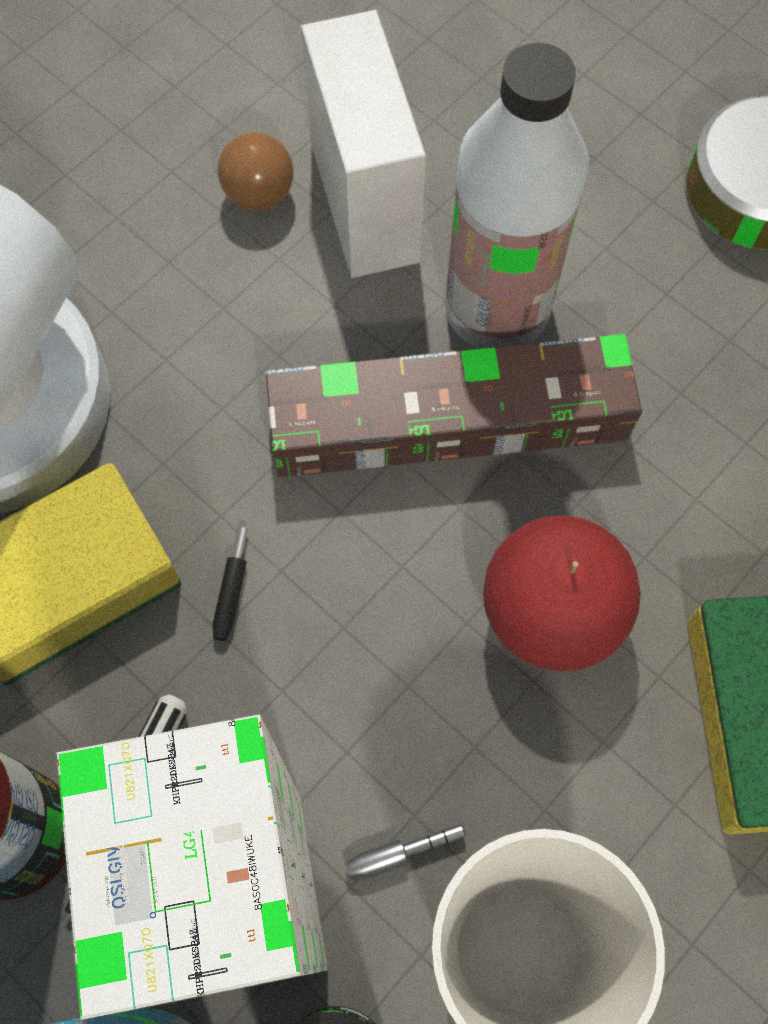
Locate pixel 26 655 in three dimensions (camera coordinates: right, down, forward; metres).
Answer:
(-0.170, 0.068, 0.558)

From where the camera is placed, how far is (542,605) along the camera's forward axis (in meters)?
0.526

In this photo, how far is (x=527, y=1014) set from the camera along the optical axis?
20.51 inches

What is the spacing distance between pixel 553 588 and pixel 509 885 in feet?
0.449

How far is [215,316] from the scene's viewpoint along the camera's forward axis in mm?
652

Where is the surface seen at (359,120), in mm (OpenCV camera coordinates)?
(-12, -195, 583)

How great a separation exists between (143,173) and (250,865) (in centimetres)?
46.1

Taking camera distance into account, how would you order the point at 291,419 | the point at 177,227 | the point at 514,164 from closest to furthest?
the point at 514,164, the point at 291,419, the point at 177,227

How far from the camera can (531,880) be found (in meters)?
0.520

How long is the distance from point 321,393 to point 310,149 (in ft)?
0.601

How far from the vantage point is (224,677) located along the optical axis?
0.579 m

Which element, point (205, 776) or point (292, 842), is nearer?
point (205, 776)

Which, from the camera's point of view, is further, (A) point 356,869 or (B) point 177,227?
(B) point 177,227

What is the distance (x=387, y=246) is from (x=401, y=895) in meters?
0.338

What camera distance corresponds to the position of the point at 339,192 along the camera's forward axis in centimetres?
61.8

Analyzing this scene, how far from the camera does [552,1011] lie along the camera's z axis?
51.2 centimetres

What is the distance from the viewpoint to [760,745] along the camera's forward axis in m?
0.535
